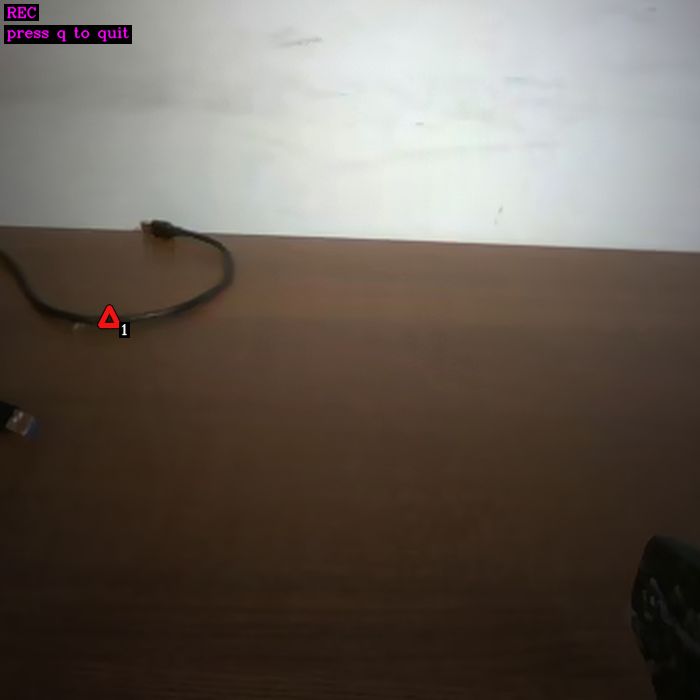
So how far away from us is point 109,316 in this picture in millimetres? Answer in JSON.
{"result_mm": 486}
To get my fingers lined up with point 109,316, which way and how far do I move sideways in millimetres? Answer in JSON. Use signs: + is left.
{"left_mm": 157}
